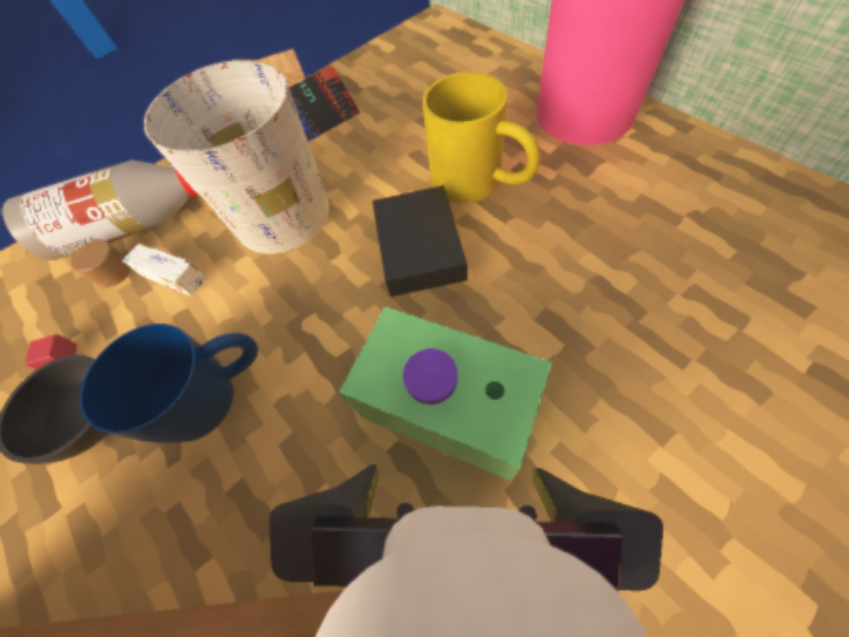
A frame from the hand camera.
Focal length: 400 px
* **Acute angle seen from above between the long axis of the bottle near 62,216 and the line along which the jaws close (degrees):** 21 degrees
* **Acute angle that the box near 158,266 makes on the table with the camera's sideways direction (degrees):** 25 degrees
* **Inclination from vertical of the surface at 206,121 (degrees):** 3 degrees
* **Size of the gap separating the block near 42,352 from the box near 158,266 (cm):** 7.4 centimetres
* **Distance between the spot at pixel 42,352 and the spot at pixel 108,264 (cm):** 8.4 centimetres
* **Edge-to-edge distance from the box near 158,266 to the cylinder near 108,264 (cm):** 1.3 centimetres
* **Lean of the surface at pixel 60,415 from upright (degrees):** 90 degrees
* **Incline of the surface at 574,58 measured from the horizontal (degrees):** 89 degrees
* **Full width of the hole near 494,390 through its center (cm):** 1.1 centimetres
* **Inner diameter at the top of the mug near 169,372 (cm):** 6.8 centimetres
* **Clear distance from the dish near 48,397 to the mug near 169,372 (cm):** 1.2 centimetres
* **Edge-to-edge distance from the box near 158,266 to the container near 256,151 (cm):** 4.2 centimetres
